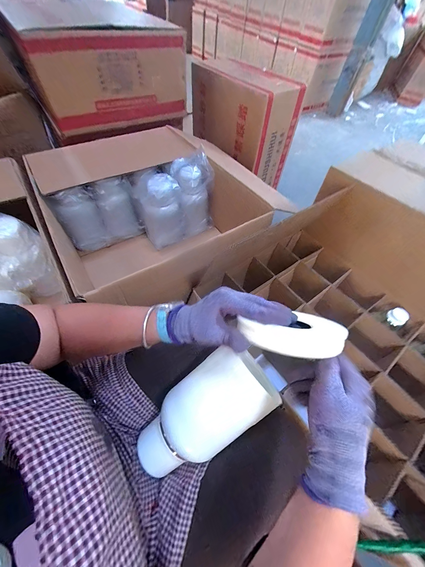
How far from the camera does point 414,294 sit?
2.025 feet

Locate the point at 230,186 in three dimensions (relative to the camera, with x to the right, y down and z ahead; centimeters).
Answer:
(7.1, -37.8, 87.1)

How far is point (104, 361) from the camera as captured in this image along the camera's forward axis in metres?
0.468

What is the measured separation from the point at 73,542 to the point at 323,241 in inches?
30.83

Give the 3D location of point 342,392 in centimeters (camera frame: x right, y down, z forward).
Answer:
(13.7, 11.5, 23.6)

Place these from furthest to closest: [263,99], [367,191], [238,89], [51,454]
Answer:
[238,89] > [263,99] > [367,191] > [51,454]

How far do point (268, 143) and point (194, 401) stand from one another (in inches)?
43.90

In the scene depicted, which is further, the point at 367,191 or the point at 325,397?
the point at 367,191

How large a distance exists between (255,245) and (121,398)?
0.486 metres

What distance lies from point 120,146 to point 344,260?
3.028 ft

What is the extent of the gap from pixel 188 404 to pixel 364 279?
0.643 m

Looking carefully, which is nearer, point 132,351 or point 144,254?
point 132,351

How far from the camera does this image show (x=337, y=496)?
0.200 metres

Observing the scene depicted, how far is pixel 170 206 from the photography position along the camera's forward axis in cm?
76.7

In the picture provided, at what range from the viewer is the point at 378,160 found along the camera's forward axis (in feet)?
2.030

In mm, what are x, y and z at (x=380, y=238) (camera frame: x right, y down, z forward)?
(467, -125, 620)

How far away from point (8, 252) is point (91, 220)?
252 millimetres

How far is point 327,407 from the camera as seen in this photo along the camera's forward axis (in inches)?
9.09

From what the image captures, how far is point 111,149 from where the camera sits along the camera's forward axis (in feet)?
2.876

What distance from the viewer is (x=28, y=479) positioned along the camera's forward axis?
6.18 inches

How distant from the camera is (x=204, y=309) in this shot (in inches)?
11.61

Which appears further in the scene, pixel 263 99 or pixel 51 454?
pixel 263 99

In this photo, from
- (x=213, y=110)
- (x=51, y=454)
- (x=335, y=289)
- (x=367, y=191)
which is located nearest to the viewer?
(x=51, y=454)
